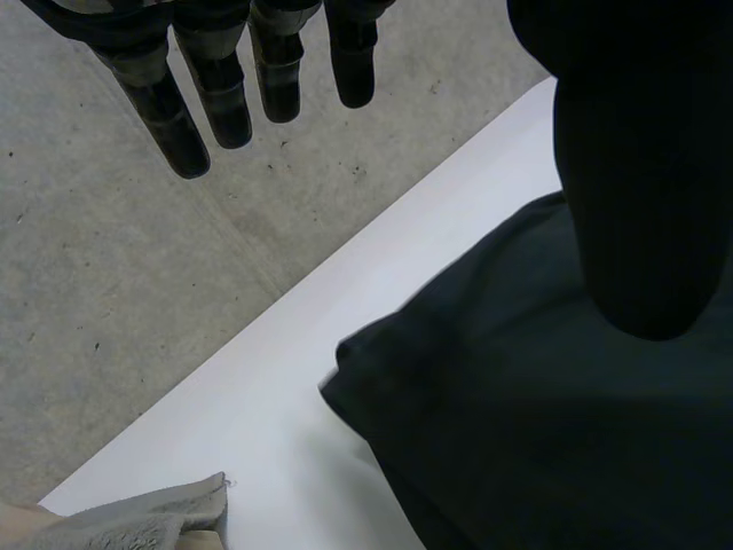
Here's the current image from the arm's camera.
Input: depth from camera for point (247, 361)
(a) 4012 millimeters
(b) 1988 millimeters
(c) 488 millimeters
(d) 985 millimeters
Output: c
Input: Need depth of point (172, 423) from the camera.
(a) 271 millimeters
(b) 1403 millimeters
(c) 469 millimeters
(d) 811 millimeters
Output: c
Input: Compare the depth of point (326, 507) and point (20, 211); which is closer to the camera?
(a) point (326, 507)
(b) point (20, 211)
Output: a
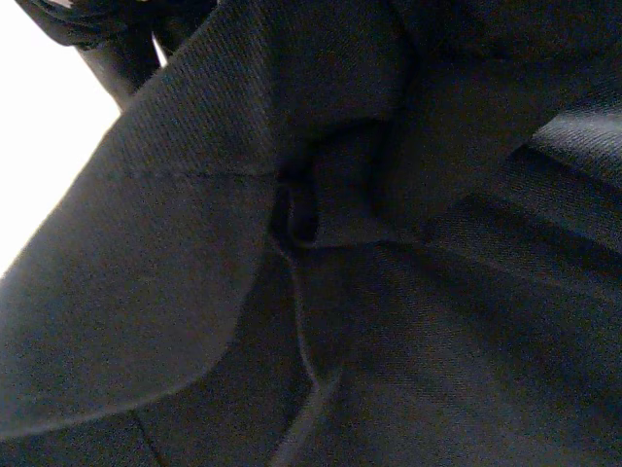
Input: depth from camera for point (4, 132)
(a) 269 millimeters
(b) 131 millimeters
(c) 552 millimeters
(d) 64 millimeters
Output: c
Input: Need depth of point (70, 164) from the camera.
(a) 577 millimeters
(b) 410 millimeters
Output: a
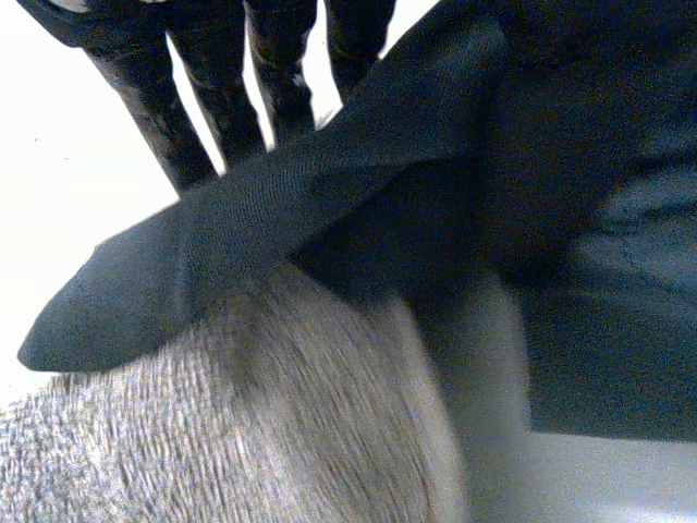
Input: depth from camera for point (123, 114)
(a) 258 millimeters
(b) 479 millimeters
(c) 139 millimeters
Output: b
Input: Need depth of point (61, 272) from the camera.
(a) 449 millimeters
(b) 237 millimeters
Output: a
